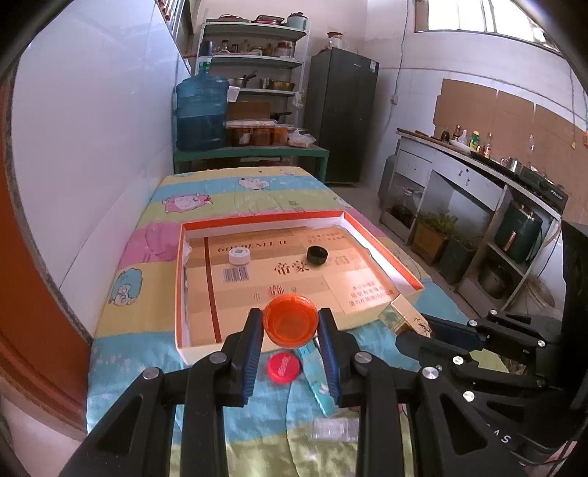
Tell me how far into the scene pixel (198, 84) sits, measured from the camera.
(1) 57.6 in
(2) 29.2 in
2

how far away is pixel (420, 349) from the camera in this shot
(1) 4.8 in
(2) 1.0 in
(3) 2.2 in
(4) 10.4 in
1

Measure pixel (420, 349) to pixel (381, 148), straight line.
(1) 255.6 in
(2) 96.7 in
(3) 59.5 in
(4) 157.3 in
2

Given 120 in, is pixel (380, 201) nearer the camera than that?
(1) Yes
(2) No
1

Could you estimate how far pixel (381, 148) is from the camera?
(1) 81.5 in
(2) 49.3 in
1

